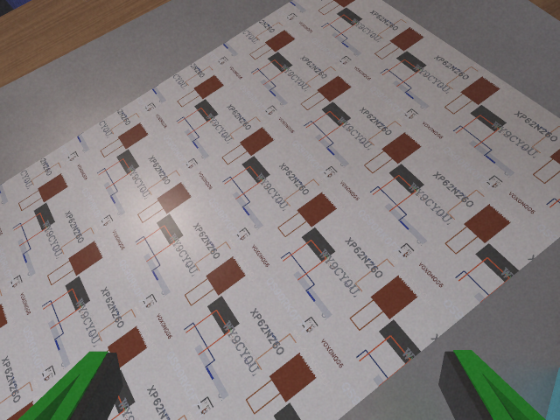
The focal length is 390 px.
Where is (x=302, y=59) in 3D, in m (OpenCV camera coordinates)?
(0.013, -0.091, 0.236)

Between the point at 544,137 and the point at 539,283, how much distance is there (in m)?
0.073

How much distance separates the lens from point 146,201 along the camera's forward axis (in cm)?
21.0

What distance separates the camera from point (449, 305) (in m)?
0.162

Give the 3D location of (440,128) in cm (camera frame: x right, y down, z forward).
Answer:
(8.2, -4.2, 20.0)

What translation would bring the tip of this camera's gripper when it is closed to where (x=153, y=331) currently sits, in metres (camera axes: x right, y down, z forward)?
(-0.058, 0.016, 0.081)

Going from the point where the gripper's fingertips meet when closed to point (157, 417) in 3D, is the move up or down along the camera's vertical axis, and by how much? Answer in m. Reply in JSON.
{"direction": "down", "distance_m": 0.047}

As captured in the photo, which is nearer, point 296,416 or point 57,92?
point 296,416

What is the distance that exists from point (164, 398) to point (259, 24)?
223 mm

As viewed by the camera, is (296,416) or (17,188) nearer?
(296,416)

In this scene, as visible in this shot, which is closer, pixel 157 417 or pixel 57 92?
pixel 157 417

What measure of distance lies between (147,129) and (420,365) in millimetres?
189

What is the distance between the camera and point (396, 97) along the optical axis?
212mm

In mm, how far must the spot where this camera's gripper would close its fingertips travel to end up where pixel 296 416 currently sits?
71

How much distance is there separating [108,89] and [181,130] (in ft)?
0.221

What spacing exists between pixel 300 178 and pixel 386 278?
2.58 inches

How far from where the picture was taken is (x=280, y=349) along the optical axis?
166mm

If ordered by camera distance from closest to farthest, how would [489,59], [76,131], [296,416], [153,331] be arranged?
[296,416] < [153,331] < [489,59] < [76,131]

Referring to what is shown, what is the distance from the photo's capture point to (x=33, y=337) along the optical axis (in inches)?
7.36

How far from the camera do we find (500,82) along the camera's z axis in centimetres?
20.6

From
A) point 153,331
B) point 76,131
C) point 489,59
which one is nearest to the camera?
point 153,331

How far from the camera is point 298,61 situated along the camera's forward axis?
236mm

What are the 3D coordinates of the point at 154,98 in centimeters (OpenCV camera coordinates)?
(-7.8, -6.9, 24.3)

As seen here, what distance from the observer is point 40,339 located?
0.609 feet

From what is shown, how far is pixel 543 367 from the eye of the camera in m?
0.147

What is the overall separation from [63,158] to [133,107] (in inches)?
2.03

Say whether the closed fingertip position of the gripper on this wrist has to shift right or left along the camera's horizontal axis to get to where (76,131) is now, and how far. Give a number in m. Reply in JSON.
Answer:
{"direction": "left", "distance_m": 0.126}
